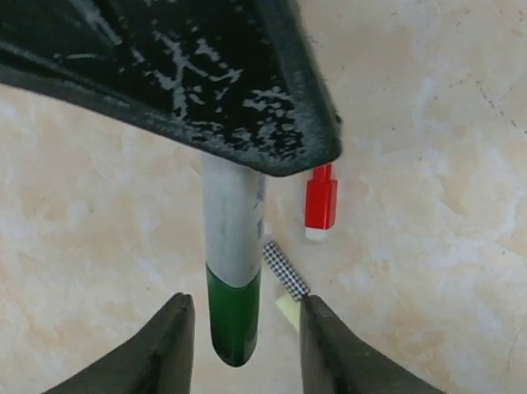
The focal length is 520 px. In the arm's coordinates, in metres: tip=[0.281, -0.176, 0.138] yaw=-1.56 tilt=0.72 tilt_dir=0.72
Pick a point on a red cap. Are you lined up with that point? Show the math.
Red cap: pixel (322, 186)
Spot straight below the gripper: (375, 206)
Error right in the image ≈ -0.024 m
Error up in the image ≈ 0.010 m
Image right, in the arm's axes = (cos(yaw), sin(yaw)) = (cos(-1.56), sin(-1.56)) = (0.011, -1.000)
Image up, in the arm's axes = (-sin(yaw), cos(yaw)) = (1.000, 0.011)
Move = error right × image right + error up × image up = -0.024 × (0.011, -1.000) + 0.010 × (1.000, 0.011) = (0.010, 0.024) m
Goal = tip + move = (0.281, -0.176) + (0.010, 0.024) = (0.291, -0.152) m
Length of the move = √(0.010² + 0.024²) = 0.026 m
Lined up (within 0.02 m)? 0.026 ≥ 0.02, so no
